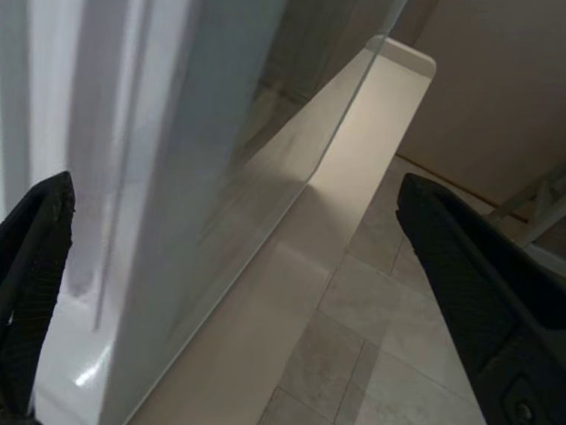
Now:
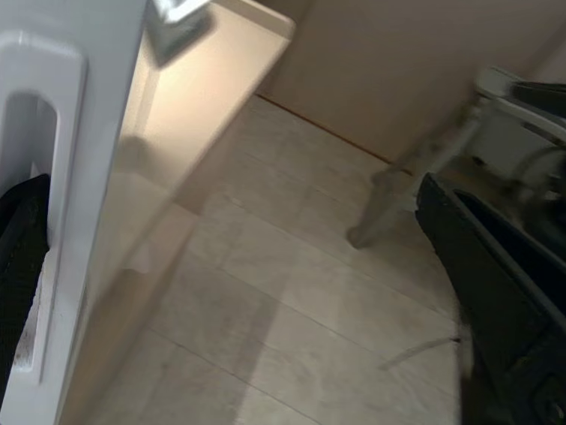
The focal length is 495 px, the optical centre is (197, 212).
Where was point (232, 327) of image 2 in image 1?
[331, 371]
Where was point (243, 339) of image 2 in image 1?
[343, 386]
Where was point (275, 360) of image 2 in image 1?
[378, 411]
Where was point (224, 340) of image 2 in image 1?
[324, 385]
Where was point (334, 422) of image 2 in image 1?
out of view
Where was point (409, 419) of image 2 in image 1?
out of view
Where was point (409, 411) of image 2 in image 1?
out of view
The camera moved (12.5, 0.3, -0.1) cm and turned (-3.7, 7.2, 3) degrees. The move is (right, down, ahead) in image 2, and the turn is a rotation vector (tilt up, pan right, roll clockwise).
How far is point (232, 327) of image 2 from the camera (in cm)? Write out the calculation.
Match in image 1: (331, 371)
Lens distortion: small
With the camera's turn undone = (331, 371) rotated by (3.7, -7.2, -3) degrees = (271, 327)
Shift in x = 271 − 232 = 39 px
Pixels from centre = 271 − 197 = 74 px
Depth = (focal length × move right − pixels from centre × move ahead) ÷ shift = (495 × 12.5 − 74 × (-0.1)) ÷ 39 = (6187.5 − (-7.4)) ÷ 39 = 6194.9 ÷ 39 = 158.8 cm
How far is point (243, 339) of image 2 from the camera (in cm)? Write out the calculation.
Match in image 1: (343, 386)
Lens distortion: small
With the camera's turn undone = (343, 386) rotated by (3.7, -7.2, -3) degrees = (283, 341)
Shift in x = 283 − 243 = 40 px
Pixels from centre = 283 − 197 = 86 px
Depth = (focal length × move right − pixels from centre × move ahead) ÷ shift = (495 × 12.5 − 86 × (-0.1)) ÷ 40 = (6187.5 − (-8.6)) ÷ 40 = 6196.1 ÷ 40 = 154.9 cm
